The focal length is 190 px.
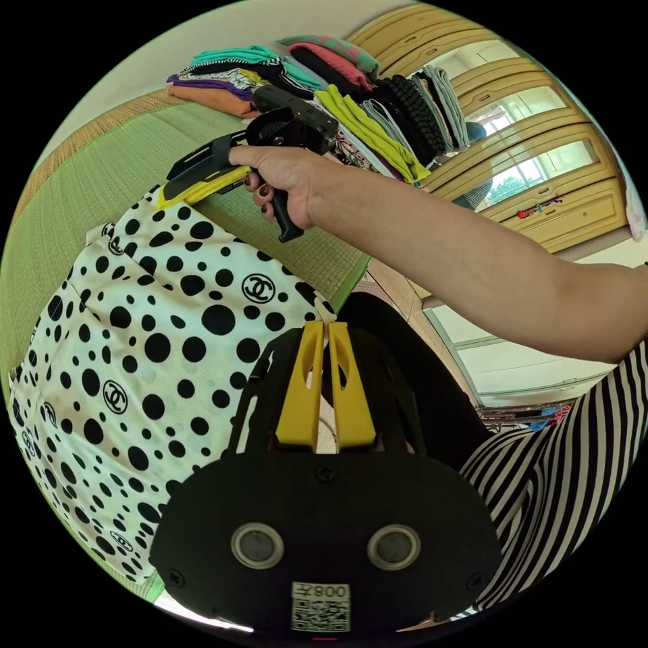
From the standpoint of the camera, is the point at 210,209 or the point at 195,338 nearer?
the point at 195,338

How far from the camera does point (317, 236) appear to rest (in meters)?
0.493

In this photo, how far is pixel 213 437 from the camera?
259mm

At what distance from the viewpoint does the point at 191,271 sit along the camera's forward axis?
280mm

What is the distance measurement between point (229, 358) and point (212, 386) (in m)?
0.056

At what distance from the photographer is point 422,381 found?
0.431 meters

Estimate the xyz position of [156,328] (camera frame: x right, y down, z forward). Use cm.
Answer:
(-28.6, -0.2, 24.5)

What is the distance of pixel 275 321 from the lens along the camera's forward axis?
33.5 centimetres

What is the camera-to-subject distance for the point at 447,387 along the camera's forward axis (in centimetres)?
42.6

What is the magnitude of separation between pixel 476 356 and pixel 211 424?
3.400 meters

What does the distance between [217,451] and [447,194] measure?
7.501 feet

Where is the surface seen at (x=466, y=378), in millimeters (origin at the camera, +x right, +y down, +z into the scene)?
(2572, 891, 2845)

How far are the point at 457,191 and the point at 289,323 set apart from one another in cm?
205.8

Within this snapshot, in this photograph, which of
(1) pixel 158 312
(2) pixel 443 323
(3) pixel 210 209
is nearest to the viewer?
(1) pixel 158 312

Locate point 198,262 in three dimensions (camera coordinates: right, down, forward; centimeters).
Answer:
(-22.9, -11.9, 28.5)

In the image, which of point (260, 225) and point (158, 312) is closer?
point (158, 312)

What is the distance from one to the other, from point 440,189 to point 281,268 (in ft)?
6.394

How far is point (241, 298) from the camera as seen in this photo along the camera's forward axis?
1.044ft

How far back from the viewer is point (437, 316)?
2441mm

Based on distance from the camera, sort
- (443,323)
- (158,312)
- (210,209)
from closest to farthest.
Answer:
1. (158,312)
2. (210,209)
3. (443,323)

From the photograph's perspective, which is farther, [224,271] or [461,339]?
[461,339]

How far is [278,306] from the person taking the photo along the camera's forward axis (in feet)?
1.122

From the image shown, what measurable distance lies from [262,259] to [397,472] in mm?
363
